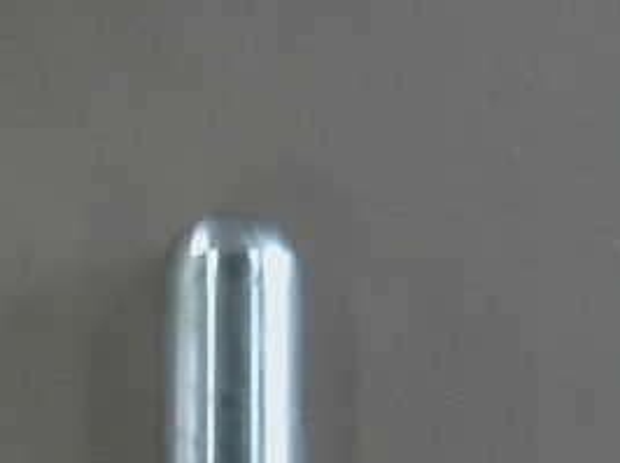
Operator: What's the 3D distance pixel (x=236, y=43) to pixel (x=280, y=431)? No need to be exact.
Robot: About 3 inches
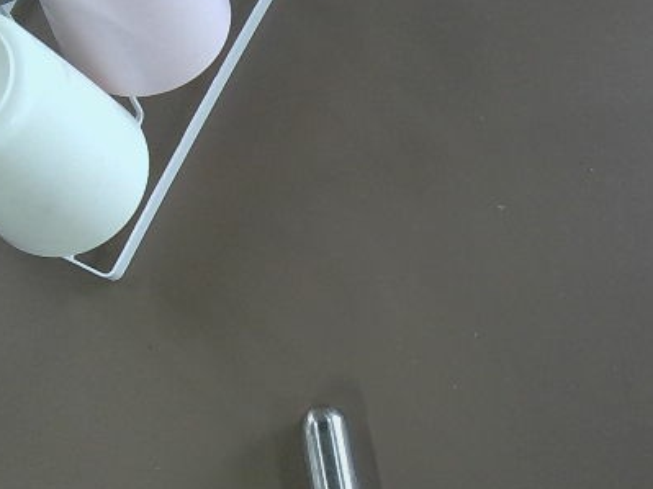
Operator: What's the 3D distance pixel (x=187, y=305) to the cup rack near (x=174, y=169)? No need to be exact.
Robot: About 3 inches
